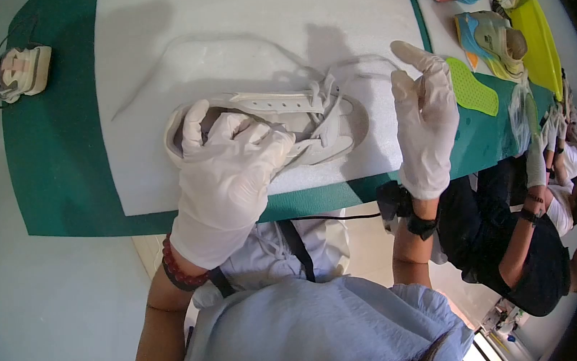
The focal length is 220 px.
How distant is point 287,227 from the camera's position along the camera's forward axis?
0.446 m

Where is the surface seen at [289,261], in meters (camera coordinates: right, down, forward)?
(0.005, 0.146, 0.385)

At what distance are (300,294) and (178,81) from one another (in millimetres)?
305

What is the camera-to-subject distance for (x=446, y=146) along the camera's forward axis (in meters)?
0.160

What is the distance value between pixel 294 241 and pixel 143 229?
27.6cm

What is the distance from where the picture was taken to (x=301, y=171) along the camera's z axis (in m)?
0.292

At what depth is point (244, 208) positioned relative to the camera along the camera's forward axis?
0.553 feet

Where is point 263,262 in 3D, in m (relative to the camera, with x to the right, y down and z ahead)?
(-0.043, 0.149, 0.383)

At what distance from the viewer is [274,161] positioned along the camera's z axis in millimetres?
180

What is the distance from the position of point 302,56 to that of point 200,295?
1.496 feet

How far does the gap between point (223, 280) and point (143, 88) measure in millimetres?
344

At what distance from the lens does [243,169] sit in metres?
0.158

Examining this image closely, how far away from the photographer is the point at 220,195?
0.161 metres

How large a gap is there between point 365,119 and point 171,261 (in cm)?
26.4

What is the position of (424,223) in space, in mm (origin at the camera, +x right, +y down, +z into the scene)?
(167, 54, 231)

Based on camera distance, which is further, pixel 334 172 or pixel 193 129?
pixel 334 172

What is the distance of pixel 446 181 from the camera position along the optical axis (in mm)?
191

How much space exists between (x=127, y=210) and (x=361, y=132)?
342mm

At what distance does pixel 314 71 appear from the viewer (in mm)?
255
